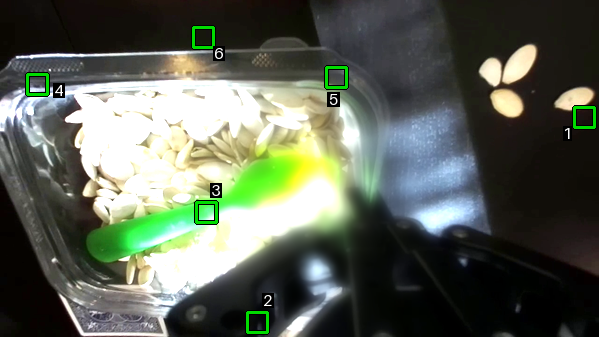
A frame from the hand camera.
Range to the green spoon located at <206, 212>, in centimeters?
17.3

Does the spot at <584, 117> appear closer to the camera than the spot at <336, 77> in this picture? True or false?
false

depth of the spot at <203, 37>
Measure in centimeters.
19.9

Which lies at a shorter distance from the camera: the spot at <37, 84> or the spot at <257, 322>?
spot at <257, 322>

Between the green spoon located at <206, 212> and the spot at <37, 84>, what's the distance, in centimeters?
9.7

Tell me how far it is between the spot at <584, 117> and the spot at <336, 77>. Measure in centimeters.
15.9

